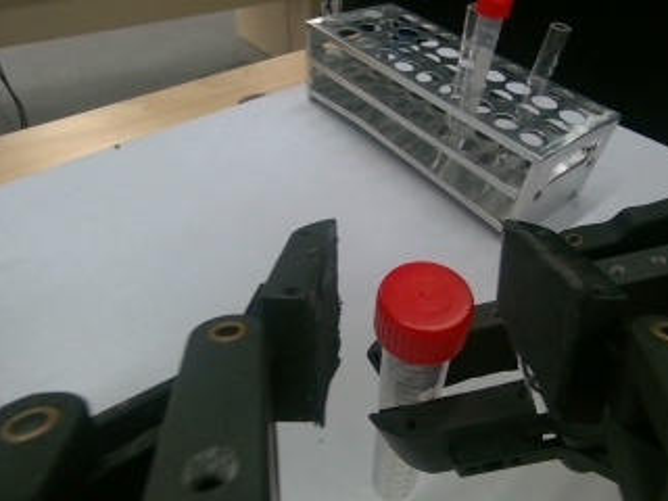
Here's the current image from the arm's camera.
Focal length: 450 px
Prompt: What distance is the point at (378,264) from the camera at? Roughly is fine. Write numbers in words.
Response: Thirty centimetres.

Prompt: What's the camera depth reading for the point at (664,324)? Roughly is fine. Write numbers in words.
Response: Six centimetres.

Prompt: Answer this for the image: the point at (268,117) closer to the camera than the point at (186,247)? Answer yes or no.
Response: No.

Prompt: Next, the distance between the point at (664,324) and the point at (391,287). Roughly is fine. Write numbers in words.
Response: Five centimetres.

